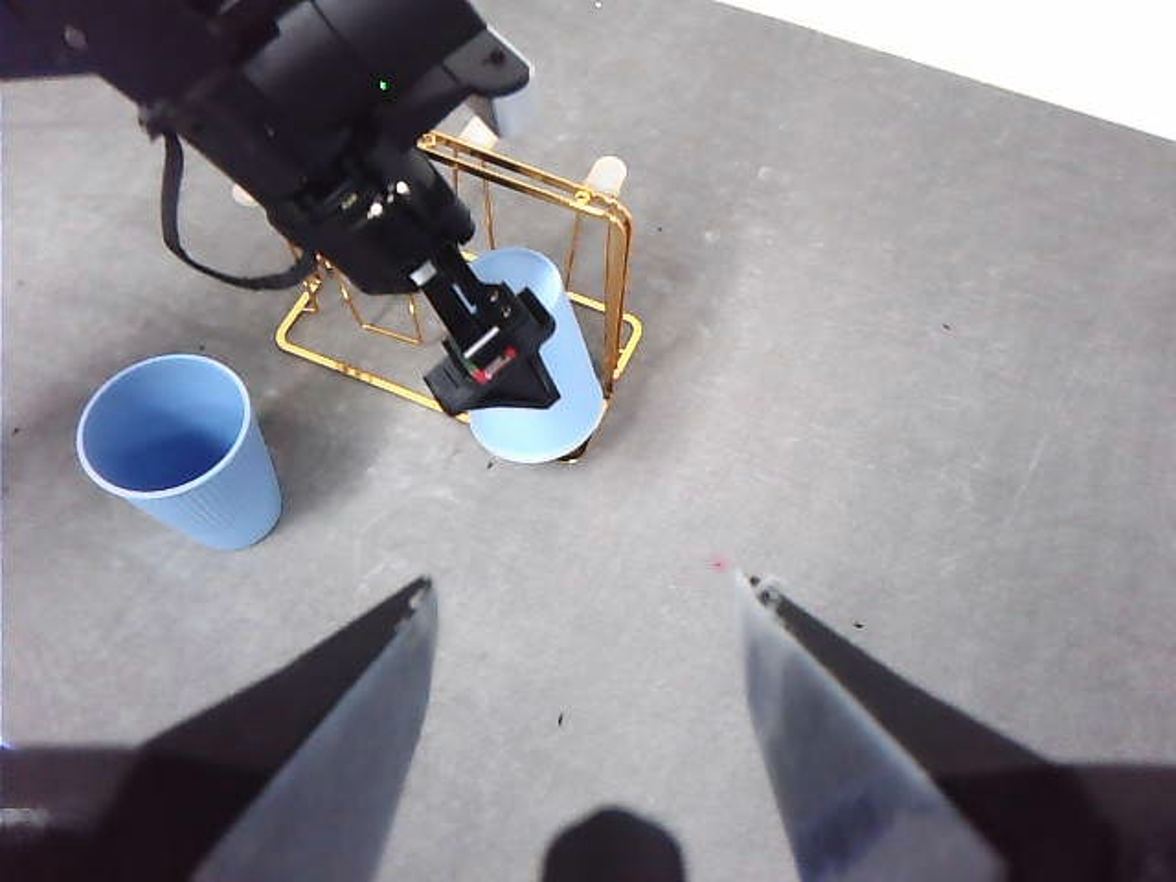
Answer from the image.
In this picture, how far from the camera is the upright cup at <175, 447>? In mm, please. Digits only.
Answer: 480
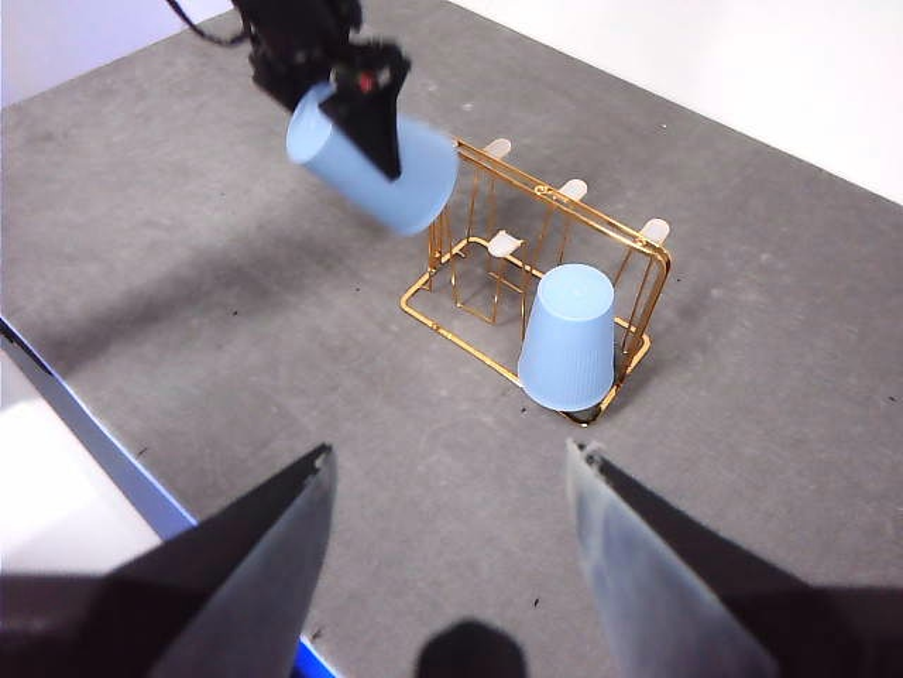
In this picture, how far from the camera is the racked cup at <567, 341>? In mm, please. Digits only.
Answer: 464
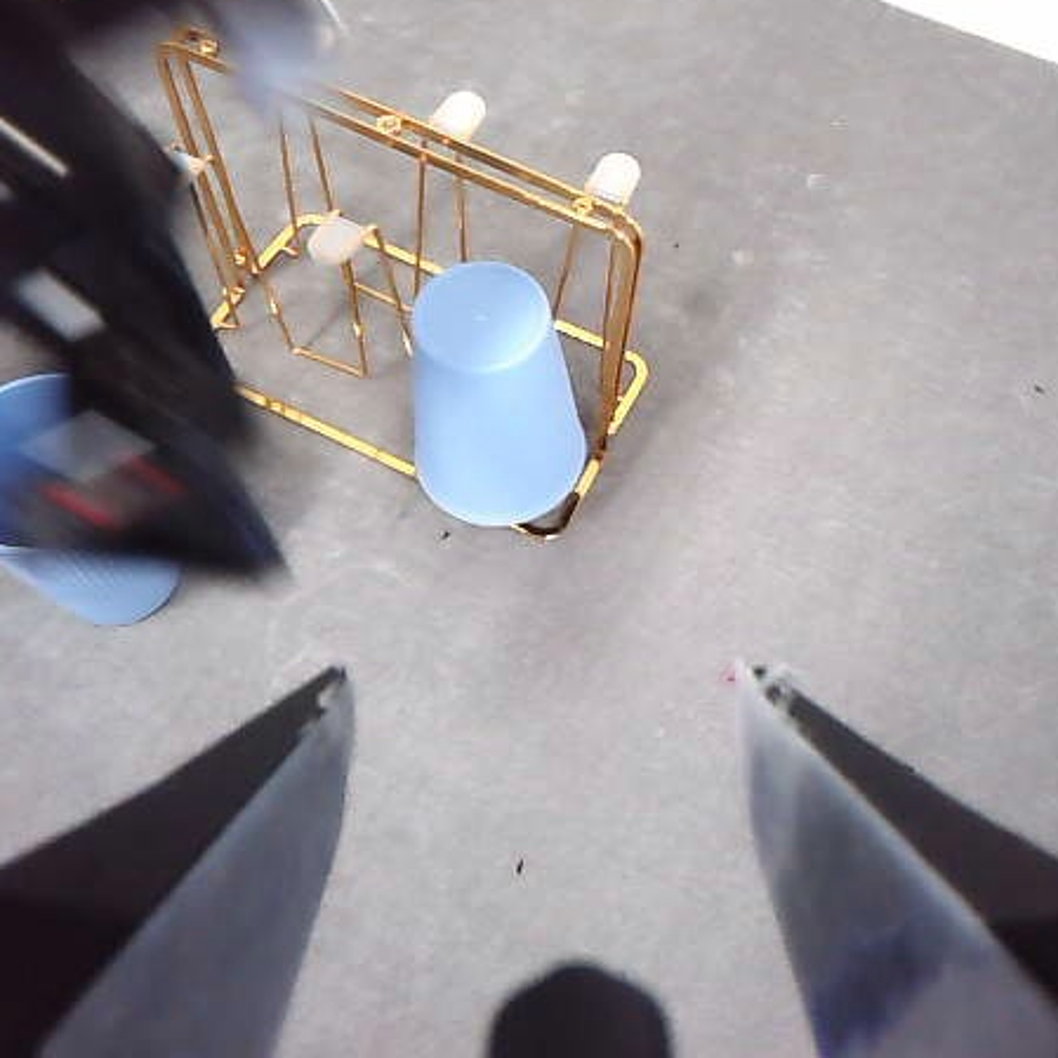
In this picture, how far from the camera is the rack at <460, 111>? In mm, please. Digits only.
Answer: 496
